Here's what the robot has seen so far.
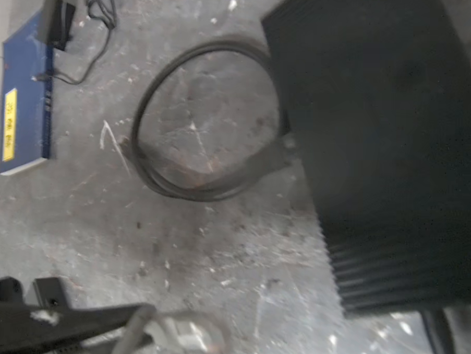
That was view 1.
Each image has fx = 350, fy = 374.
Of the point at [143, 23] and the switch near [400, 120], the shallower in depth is the switch near [400, 120].
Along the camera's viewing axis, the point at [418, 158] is fourteen centimetres out.
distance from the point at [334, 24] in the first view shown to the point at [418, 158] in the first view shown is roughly seven centimetres
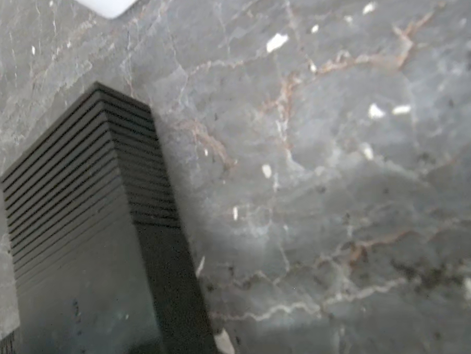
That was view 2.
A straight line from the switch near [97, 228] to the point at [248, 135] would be six centimetres long.
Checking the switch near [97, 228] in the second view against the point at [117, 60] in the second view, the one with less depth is the switch near [97, 228] in the second view.
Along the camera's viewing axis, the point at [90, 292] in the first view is thirty centimetres out.
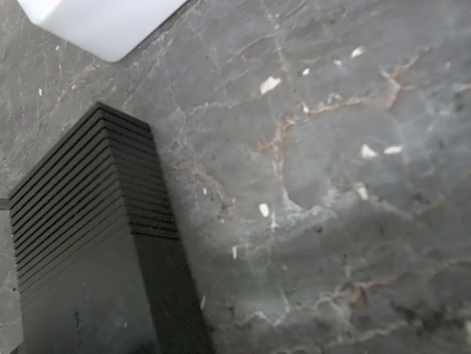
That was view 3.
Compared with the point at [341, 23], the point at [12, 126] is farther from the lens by ten centimetres.
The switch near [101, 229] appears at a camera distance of ten centimetres.
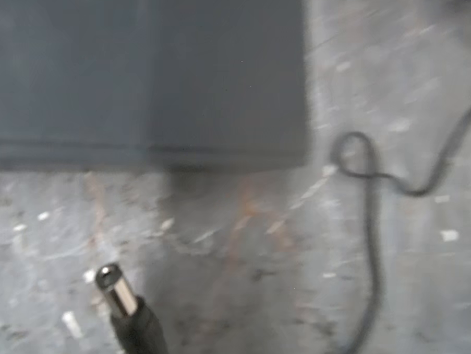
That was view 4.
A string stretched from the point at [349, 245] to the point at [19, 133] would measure twelve centimetres.
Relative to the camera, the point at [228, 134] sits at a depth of eight centimetres.
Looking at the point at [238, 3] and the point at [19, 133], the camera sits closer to the point at [19, 133].
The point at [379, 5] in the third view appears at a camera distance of eleven centimetres.
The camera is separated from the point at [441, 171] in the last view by eighteen centimetres.
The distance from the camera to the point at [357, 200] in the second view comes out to ten centimetres.
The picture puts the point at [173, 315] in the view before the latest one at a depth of nine centimetres.
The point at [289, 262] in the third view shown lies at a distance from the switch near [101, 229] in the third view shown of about six centimetres.
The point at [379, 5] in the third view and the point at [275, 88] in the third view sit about three centimetres from each other.
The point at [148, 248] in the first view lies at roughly twenty-six centimetres from the camera.
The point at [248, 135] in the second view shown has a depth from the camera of eleven centimetres.
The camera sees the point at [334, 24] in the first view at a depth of seventeen centimetres.
